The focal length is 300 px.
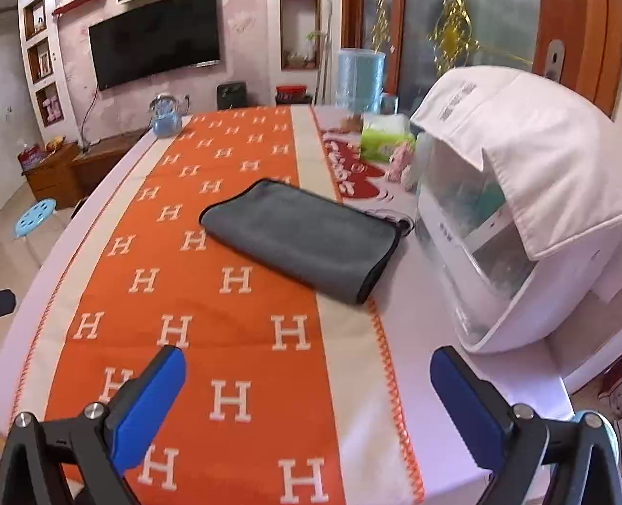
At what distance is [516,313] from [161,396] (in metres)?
0.291

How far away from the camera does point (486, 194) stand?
0.346m

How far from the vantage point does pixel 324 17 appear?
5.338 feet

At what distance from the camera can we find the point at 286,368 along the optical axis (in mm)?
309

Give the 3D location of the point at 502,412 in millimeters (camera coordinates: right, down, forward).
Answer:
(56, 46, 63)

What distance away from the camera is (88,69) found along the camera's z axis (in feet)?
5.228

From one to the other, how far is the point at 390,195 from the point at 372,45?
1.078 metres

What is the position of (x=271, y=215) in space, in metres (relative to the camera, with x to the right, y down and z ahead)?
(-0.067, -0.063, 0.493)

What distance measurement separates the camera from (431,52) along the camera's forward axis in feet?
2.048

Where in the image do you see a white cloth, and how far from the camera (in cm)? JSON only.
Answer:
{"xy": [529, 220], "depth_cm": 16.7}

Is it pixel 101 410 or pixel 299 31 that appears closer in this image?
pixel 101 410

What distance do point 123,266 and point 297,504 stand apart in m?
0.428

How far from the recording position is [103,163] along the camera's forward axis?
1.880 m

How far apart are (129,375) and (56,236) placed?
2.250 metres

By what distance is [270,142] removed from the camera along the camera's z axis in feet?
2.509

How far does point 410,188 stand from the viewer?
58.3 centimetres

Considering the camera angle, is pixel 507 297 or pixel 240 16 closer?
pixel 507 297

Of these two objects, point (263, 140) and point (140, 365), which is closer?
point (140, 365)
